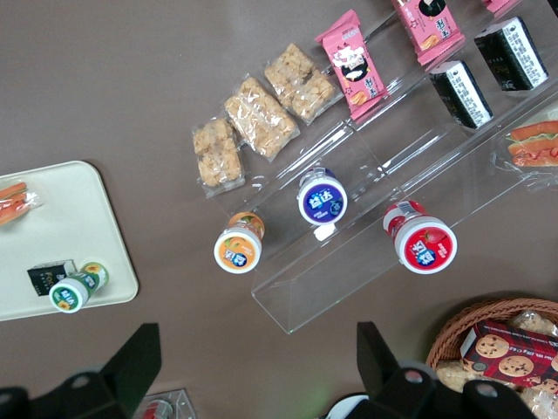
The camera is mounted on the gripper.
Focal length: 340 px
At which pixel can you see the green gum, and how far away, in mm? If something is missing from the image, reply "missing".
(75,290), 532 mm
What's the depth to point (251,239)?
approx. 394 mm
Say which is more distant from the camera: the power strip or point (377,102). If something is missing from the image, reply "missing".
missing
